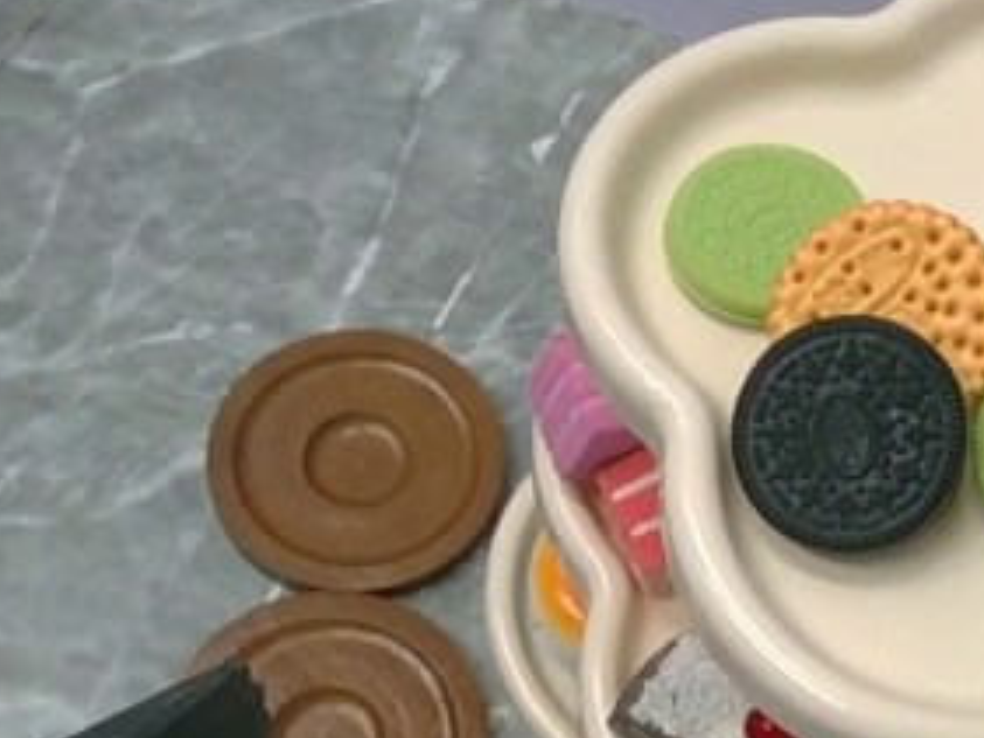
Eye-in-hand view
Turned upside down by a half turn, would the image show the orange biscuit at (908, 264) in its right half? -> no
Which side edge of the image, left or right, would the orange biscuit reach if pushed sideways along the longest route out? -> left
